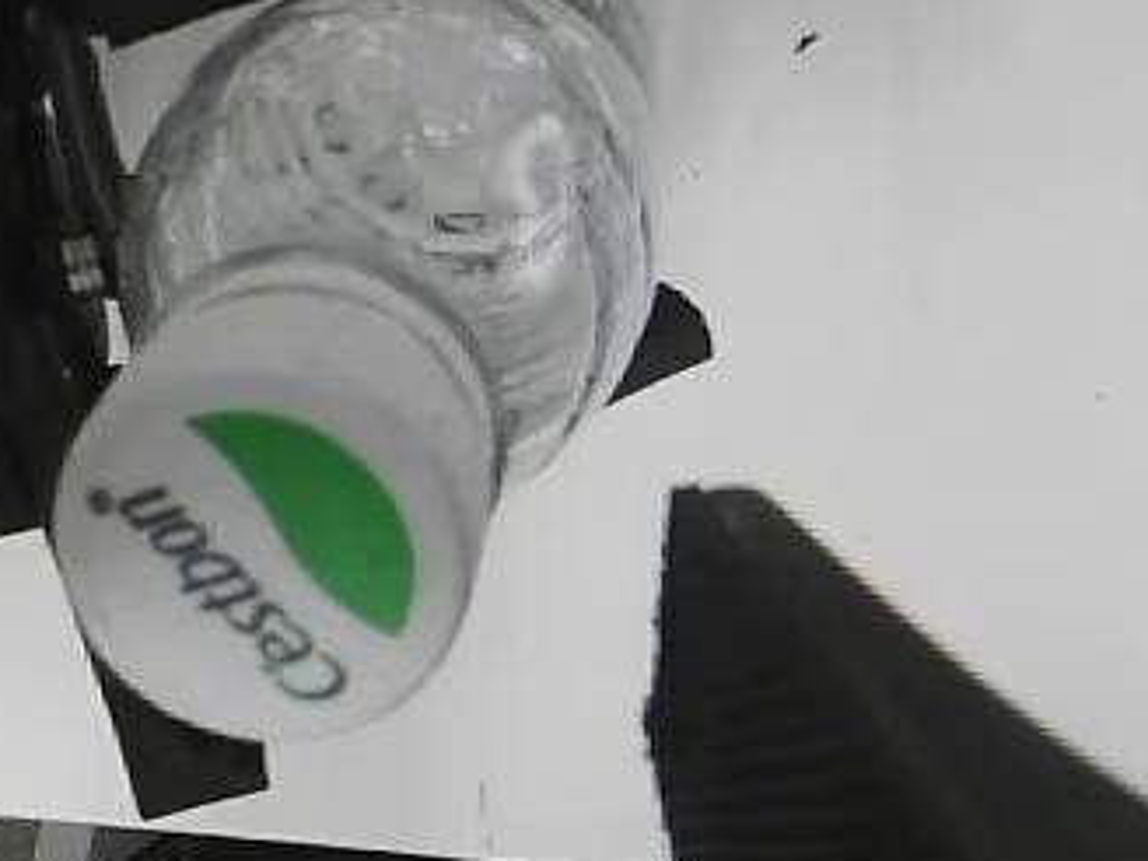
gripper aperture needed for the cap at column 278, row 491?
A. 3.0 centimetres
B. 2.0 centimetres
A.
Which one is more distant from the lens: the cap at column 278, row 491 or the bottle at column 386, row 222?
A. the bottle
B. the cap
A.
